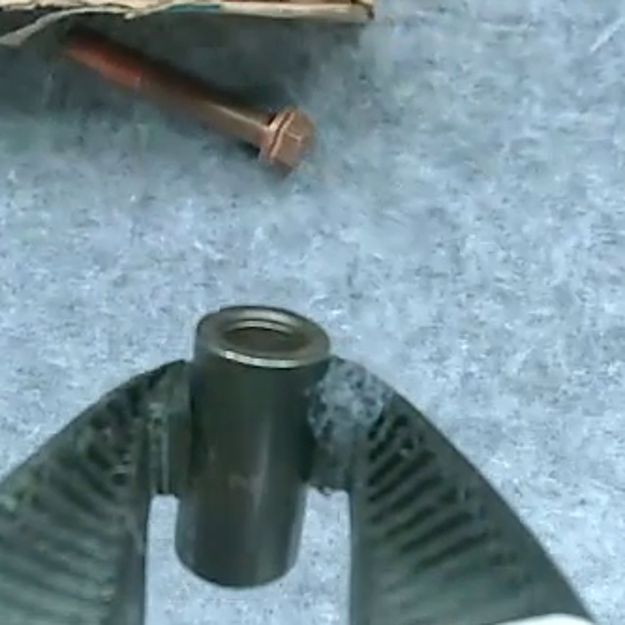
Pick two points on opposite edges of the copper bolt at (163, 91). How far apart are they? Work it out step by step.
Real size ≈ 7.3 cm
Endpoints: (72, 58), (310, 146)
Size in pixels = √((310 − 72)² + (146 − 58)²) = 254 px
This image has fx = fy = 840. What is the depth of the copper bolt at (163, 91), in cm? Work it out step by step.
Distance from the camera = focal length × real size / size in pixels = 840 × 7.3 / 254 = 24.1 cm
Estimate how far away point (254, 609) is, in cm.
26.7
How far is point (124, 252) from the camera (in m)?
0.255
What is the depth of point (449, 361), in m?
0.247
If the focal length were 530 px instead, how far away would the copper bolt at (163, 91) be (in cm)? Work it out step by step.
Distance from the camera = focal length × real size / size in pixels = 530 × 7.3 / 254 = 15.2 cm
